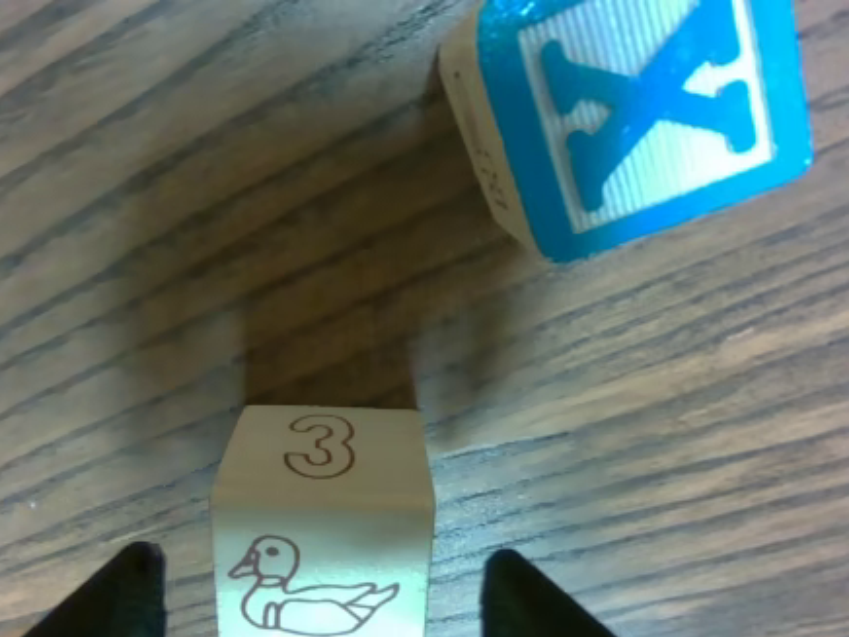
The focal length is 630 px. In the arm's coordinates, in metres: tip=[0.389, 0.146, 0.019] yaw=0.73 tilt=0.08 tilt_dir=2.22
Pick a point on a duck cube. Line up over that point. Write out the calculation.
Duck cube: pixel (322, 536)
Where the gripper would land: (339, 579)
Error right in the picture: about -0.002 m
Error up in the picture: about 0.011 m
Picture right, in the arm's axes = (cos(yaw), sin(yaw)) = (cos(0.73), sin(0.73)) = (0.745, 0.667)
Picture up, in the arm's axes = (-sin(yaw), cos(yaw)) = (-0.667, 0.745)
Move = error right * picture right + error up * picture up = -0.002 * (0.745, 0.667) + 0.011 * (-0.667, 0.745) = (-0.009, 0.007) m
New position = tip + move = (0.389, 0.146) + (-0.009, 0.007) = (0.380, 0.153) m
Distance to move = sqrt((-0.009)^2 + 0.007^2) = 0.011 m
Lined up before the move (within 0.02 m)? 0.011 < 0.02, so yes
